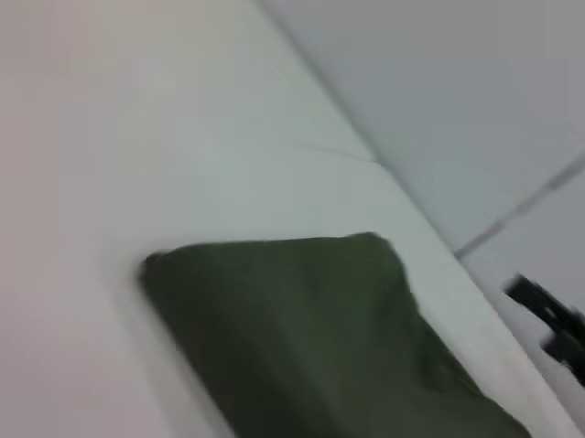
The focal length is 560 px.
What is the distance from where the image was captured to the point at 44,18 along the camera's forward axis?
0.456 meters

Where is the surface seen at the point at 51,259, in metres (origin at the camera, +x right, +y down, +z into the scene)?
(-0.120, 0.020, 0.279)

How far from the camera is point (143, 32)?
1.928ft

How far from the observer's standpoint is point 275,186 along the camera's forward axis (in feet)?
1.772

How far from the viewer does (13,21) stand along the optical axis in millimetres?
420

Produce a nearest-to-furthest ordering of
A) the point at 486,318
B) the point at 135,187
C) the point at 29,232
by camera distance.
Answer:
the point at 29,232, the point at 135,187, the point at 486,318

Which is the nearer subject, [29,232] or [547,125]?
[29,232]

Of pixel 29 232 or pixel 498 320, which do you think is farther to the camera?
pixel 498 320

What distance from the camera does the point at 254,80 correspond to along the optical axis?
744 mm

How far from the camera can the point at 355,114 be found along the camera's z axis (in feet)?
2.897

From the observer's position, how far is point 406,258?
66.5cm

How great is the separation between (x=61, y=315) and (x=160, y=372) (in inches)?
2.19

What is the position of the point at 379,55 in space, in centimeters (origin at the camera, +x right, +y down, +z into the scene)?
(13.3, -25.0, 85.9)

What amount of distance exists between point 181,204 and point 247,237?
0.198 feet

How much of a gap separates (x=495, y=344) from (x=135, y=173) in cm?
49.6

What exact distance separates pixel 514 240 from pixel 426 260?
143 millimetres

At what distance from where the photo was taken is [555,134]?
73.9cm

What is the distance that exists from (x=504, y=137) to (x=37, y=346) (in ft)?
2.247

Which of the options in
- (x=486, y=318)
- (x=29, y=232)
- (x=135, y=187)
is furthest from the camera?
(x=486, y=318)

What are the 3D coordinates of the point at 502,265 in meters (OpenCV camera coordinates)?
(0.288, 0.064, 0.776)

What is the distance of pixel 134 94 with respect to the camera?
0.470 metres

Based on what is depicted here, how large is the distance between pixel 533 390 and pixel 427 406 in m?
0.299

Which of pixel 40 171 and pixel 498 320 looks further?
pixel 498 320
